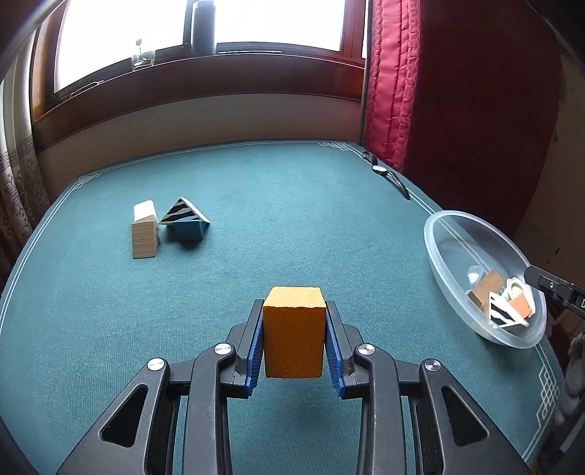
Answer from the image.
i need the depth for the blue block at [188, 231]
9 in from the camera.
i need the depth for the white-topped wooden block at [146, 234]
8 in from the camera.
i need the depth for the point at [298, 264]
9 in from the camera.
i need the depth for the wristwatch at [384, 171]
16 in from the camera.
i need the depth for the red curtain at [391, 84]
14 in from the camera.
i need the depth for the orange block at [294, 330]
4 in from the camera.
